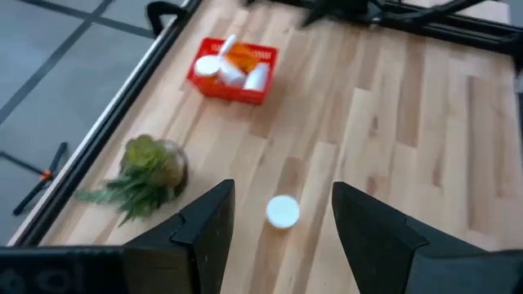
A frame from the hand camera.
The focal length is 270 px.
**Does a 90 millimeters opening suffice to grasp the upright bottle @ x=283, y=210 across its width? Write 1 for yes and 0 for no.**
1

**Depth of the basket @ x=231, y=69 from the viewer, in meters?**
Approximately 0.490 meters.

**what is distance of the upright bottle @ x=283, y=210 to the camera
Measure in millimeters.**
The upright bottle @ x=283, y=210 sits about 365 millimeters away.

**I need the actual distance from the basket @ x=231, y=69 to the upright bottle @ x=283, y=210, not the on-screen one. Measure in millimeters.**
That's roughly 276 millimeters.

